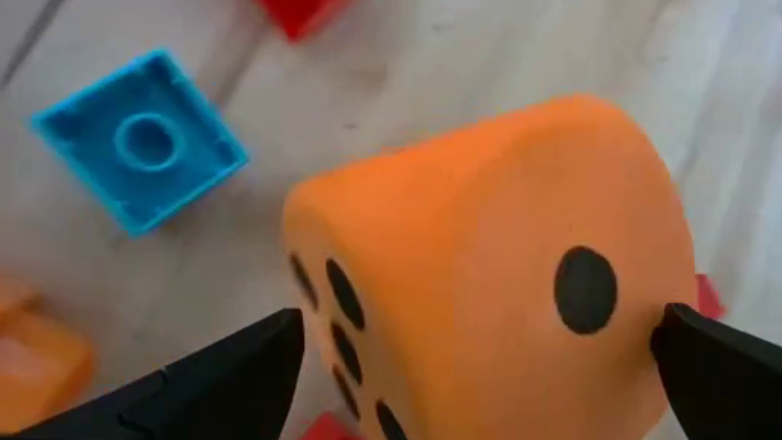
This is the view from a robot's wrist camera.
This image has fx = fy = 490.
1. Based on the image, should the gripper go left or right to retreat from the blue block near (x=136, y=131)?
right
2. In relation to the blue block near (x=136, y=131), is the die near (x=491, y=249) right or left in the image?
right
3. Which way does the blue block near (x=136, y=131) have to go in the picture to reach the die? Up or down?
down
